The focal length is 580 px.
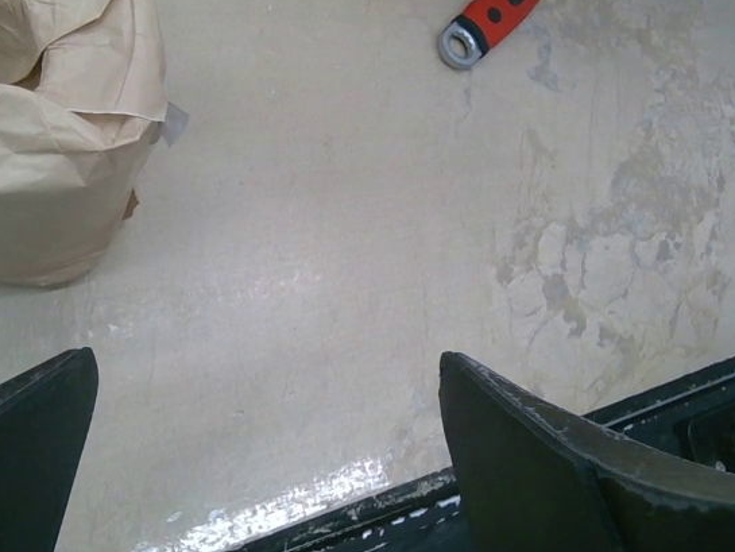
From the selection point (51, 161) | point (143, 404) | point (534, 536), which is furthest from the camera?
point (143, 404)

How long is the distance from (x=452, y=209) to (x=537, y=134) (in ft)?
0.353

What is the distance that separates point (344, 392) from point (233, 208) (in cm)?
12.0

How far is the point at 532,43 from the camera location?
46.5 cm

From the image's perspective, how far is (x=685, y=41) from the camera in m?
0.571

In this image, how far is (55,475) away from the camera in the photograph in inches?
4.48

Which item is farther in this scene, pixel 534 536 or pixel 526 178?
pixel 526 178

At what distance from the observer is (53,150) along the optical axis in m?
0.160

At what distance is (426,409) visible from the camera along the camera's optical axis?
1.167 feet

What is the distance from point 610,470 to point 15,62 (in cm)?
21.4

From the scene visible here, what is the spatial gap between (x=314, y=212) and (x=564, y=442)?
26.5 centimetres

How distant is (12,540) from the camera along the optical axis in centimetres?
9.6

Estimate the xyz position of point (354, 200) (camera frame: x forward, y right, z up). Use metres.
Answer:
(0.357, -0.009, 0.046)

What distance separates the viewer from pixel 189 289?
296 mm

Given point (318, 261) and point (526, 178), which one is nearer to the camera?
point (318, 261)

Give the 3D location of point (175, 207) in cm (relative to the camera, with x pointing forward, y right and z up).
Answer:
(30.0, -10.2, 3.7)

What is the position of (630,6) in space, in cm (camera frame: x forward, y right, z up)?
(54.0, 23.0, 23.9)

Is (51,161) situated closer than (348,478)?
Yes

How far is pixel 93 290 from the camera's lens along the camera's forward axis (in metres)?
0.271

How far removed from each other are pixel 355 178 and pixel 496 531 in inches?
10.75

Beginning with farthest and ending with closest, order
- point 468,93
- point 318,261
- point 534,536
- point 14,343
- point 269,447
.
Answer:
1. point 468,93
2. point 318,261
3. point 269,447
4. point 14,343
5. point 534,536

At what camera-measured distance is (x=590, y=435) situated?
0.315 feet

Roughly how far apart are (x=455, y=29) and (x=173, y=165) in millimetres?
229
